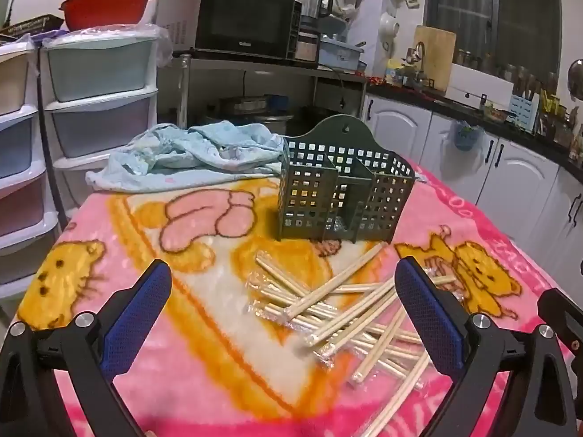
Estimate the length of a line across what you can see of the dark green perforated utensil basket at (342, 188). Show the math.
True span ≈ 17.5 cm
Edge pixels: (345, 239), (349, 116)
Apparent span = √((349 − 345)² + (239 − 116)²) = 123 px
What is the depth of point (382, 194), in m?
0.345
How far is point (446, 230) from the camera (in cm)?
40.9
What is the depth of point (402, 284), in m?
0.099
